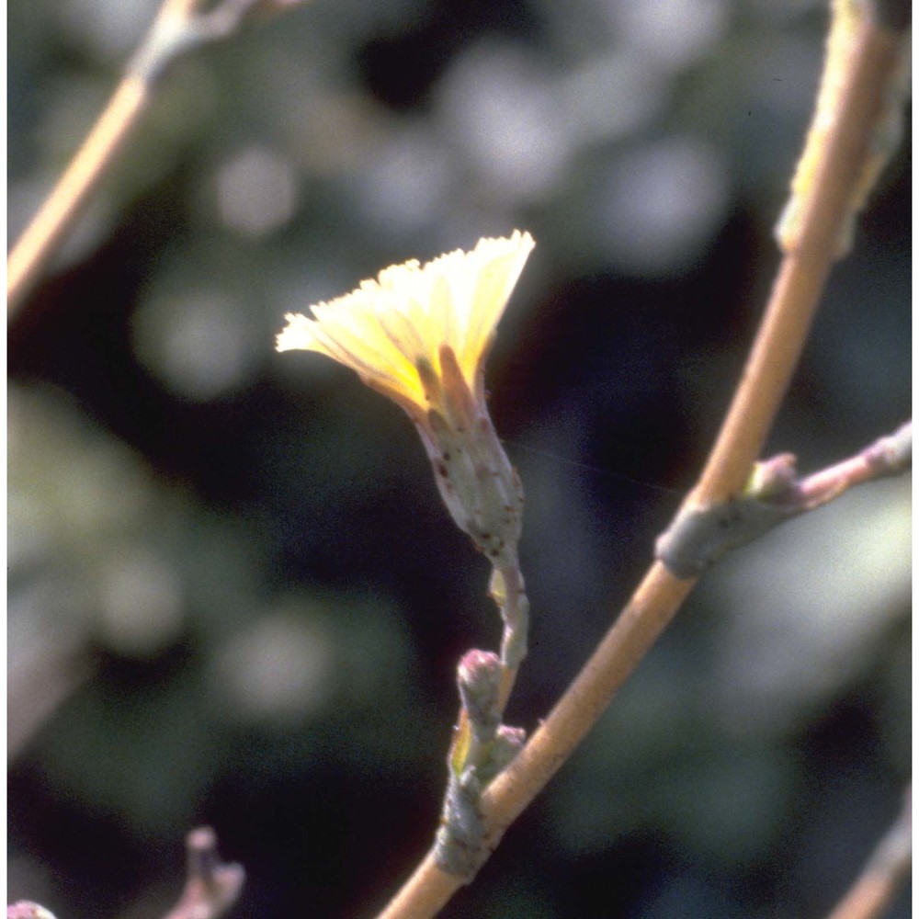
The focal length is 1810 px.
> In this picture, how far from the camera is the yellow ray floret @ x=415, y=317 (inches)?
3.3 in, roughly.
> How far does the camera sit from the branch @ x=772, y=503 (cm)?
Depth: 7.5 cm.
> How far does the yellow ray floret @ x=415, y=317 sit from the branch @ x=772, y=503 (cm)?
Close to 2.0 cm.
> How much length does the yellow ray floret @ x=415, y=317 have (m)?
I make the yellow ray floret @ x=415, y=317 about 0.013 m.
